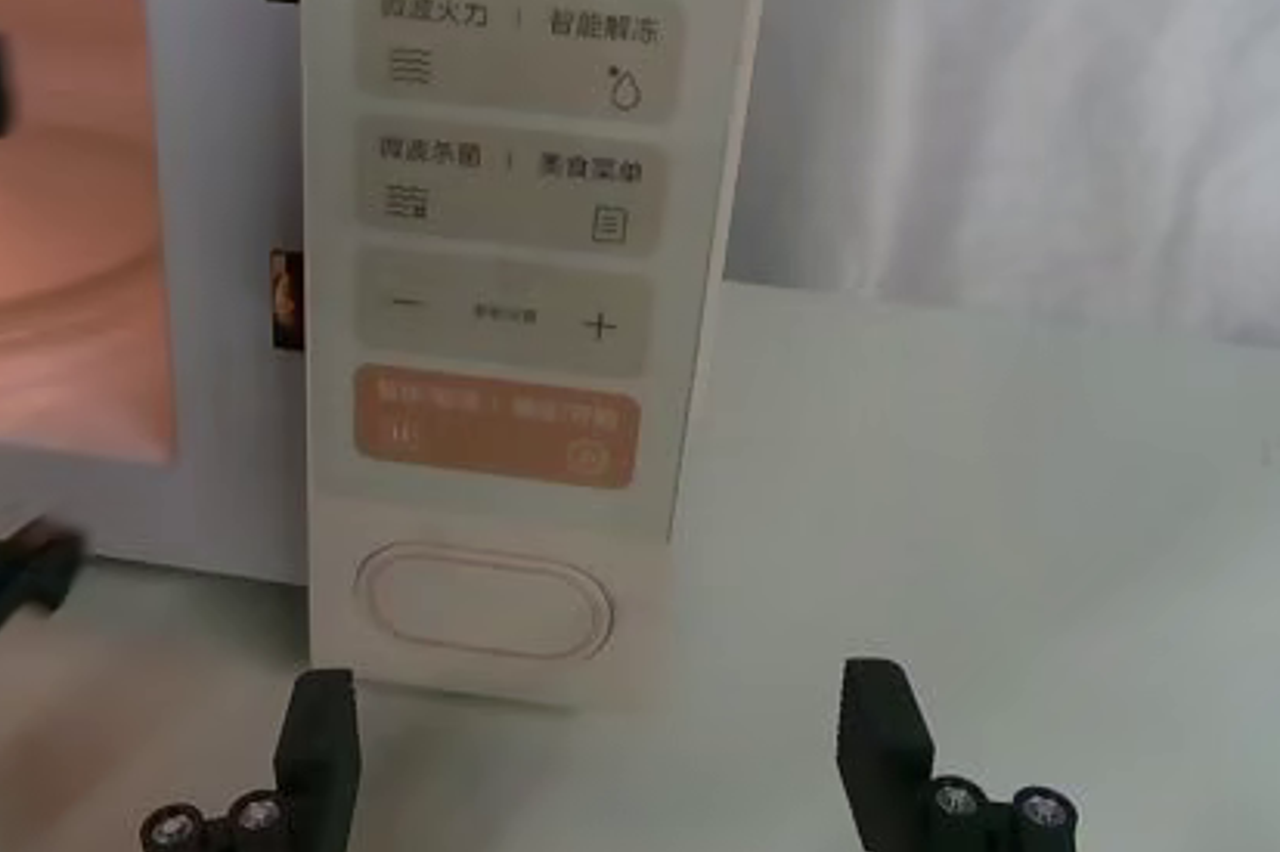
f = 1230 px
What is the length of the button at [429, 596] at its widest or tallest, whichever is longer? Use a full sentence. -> The longest visible dimension of the button at [429, 596] is 5.7 centimetres.
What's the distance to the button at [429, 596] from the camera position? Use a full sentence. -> The button at [429, 596] appears at a camera distance of 27.3 centimetres.
